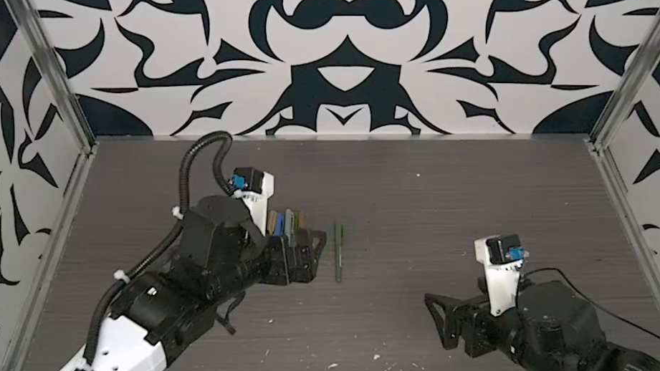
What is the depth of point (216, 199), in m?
0.589
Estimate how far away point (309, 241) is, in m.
0.669
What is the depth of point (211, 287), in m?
0.584
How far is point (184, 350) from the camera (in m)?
0.553
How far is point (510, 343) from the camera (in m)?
0.617
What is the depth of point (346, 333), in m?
0.938
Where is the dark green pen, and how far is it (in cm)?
(365, 238), 107.4 cm
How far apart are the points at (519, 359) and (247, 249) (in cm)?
33.9
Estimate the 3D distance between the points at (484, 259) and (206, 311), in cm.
33.0
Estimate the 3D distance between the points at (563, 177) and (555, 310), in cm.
76.6
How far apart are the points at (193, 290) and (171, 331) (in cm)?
6.0
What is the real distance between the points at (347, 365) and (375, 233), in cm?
28.3
